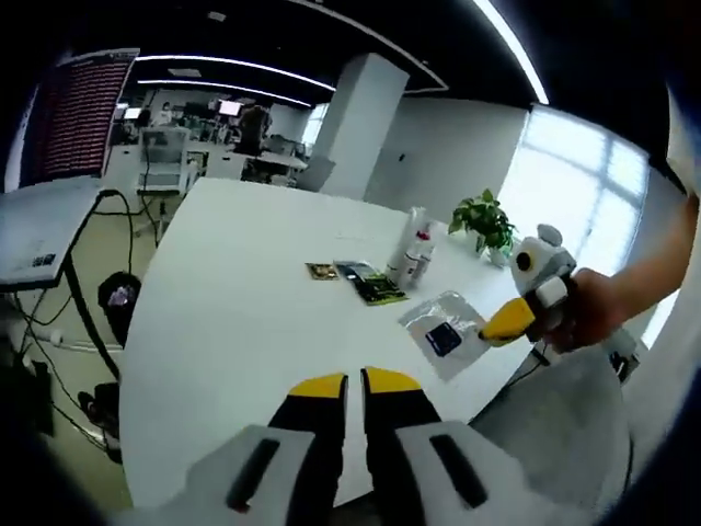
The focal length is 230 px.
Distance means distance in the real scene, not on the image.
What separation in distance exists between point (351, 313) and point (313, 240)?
11.39 inches

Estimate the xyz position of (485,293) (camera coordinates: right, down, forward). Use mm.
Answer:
(452, 103, 702)

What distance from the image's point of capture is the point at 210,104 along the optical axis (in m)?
3.402

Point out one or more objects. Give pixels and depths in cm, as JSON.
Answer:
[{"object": "white table", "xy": [241, 329], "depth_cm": 27.8}]

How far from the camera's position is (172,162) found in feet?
4.039

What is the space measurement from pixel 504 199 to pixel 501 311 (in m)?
2.784

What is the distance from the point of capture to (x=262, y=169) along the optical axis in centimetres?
253.8

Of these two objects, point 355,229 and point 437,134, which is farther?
point 437,134

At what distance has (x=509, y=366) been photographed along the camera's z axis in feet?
1.216

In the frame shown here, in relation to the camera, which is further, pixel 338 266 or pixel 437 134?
pixel 437 134

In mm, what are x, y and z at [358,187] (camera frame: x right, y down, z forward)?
(57, -1100, 3255)

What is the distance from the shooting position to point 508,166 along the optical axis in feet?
7.022

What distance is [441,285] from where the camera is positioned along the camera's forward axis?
632mm

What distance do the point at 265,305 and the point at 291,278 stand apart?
9.6cm

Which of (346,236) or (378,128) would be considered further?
(378,128)

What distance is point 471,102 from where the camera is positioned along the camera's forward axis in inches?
95.19

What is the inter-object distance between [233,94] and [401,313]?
238.17 inches

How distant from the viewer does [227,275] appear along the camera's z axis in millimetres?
364
